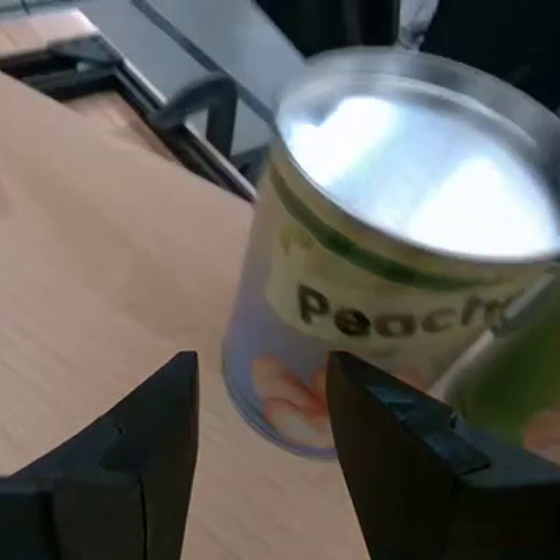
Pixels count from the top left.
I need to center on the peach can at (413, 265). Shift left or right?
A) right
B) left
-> A) right
